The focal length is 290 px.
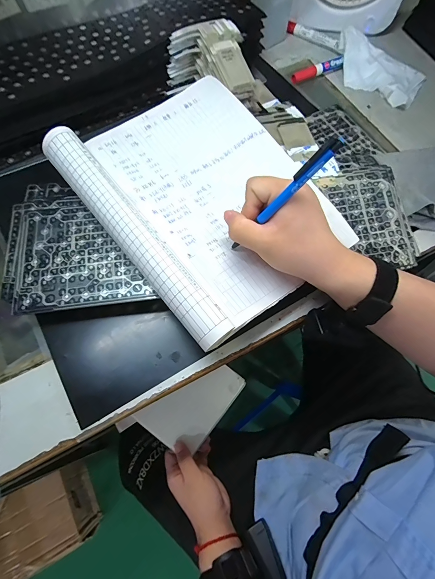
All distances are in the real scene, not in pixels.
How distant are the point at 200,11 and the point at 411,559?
66.8cm

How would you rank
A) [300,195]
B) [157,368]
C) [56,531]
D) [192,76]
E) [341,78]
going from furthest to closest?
[56,531] > [341,78] > [192,76] > [157,368] > [300,195]

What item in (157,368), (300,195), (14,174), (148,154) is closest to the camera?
(300,195)

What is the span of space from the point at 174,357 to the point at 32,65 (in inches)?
17.23

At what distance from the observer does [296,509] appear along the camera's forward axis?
410mm

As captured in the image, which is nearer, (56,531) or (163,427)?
(163,427)

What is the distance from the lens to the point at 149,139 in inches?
14.38

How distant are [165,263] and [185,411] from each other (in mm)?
286

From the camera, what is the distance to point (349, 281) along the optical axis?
26.7 cm

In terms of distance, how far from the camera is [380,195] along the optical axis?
0.353 meters

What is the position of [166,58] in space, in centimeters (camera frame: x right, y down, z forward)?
(-7.2, -32.4, 41.0)

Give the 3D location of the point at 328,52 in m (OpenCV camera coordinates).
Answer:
(0.196, -0.422, 0.521)

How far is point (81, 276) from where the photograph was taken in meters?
0.310

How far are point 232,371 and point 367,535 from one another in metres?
0.249

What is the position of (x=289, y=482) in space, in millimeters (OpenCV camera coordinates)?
(108, 289, 439)

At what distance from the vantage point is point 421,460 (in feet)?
0.989

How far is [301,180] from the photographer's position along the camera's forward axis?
238mm

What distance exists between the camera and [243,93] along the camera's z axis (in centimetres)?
39.8

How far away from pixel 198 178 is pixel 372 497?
39.4 centimetres

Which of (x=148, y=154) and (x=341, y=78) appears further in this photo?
(x=341, y=78)

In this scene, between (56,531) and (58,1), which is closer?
(58,1)

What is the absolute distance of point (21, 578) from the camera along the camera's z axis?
731 mm

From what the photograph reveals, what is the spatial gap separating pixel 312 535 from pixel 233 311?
0.310 m
